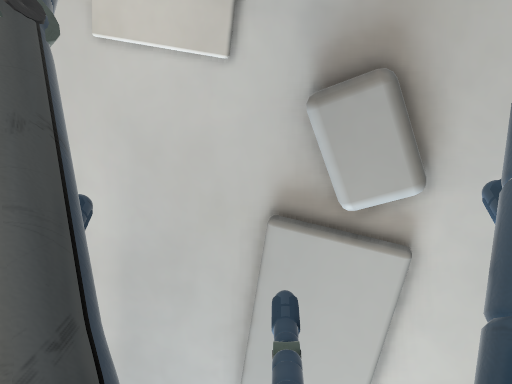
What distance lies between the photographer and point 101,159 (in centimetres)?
51.2

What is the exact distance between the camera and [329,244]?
44.7 centimetres

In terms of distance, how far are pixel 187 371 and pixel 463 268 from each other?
0.401 m

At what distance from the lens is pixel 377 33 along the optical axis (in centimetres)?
38.6

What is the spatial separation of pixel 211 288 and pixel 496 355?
0.513 metres

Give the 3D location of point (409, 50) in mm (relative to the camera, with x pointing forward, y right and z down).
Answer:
(384, 144, -133)

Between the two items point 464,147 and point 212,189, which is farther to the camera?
point 212,189

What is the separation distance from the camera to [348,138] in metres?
0.396

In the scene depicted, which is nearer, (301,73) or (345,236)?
(301,73)

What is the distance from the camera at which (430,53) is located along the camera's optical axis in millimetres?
380

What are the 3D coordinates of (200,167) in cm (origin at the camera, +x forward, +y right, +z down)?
(48.0, -6.5, -2.9)

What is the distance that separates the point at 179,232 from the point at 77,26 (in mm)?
266

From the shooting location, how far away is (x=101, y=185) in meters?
0.525

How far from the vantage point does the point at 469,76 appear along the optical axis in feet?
1.241

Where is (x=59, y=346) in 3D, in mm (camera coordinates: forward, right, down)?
(41, -20, 15)

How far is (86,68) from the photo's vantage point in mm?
476

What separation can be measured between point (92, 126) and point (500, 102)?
0.443 meters

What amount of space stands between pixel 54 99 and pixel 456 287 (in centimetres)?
47.7

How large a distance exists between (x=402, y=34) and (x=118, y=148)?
1.118ft

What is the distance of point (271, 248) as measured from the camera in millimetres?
467

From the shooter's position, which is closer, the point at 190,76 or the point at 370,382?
the point at 190,76

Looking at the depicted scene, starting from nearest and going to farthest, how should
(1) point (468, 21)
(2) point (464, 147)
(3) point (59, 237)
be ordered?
(3) point (59, 237), (1) point (468, 21), (2) point (464, 147)

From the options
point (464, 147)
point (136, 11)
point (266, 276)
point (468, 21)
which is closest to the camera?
point (468, 21)
